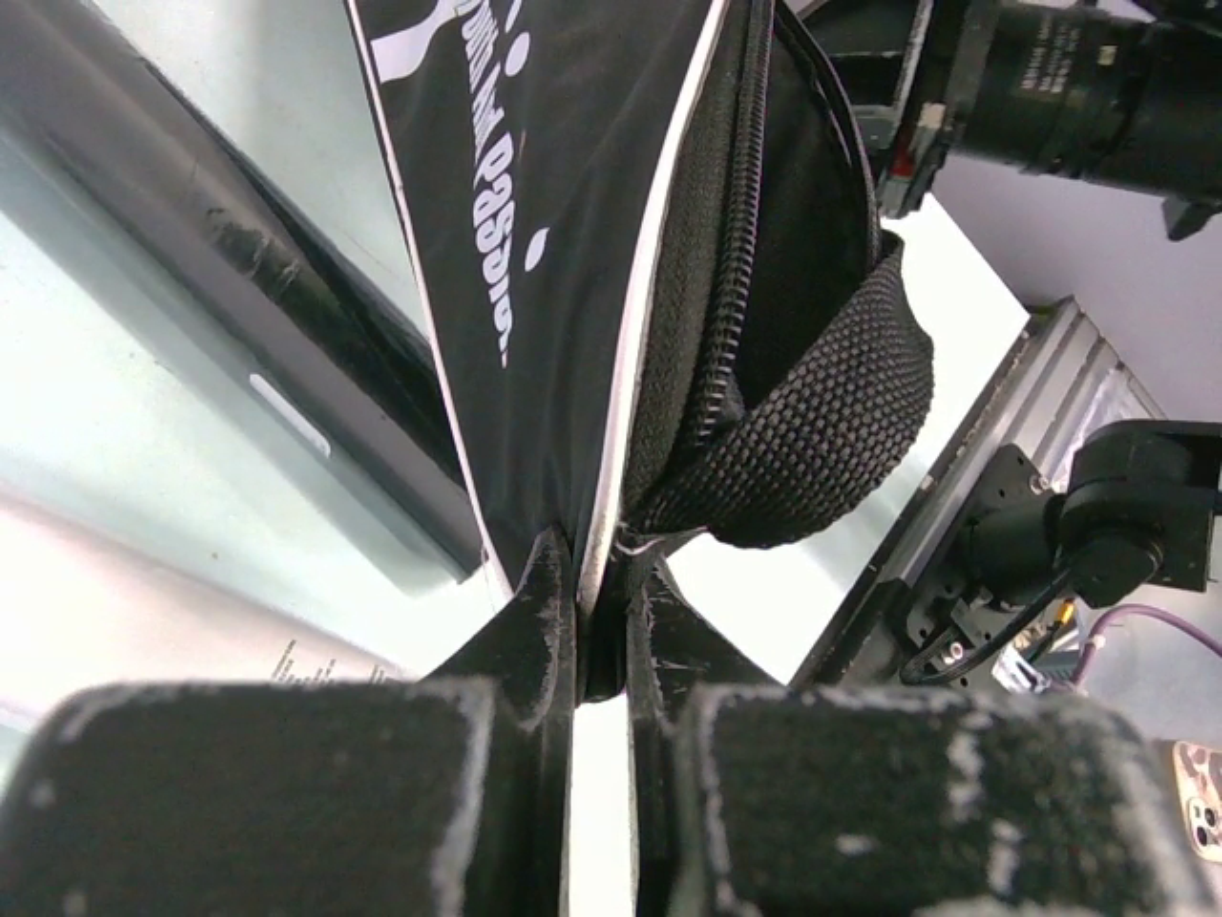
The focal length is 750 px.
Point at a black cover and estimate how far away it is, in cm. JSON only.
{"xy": [634, 176], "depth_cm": 13.3}
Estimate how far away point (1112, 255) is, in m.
0.630
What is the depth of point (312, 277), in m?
0.303
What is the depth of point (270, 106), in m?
0.373
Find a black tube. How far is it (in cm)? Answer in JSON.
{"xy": [90, 109], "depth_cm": 28.7}
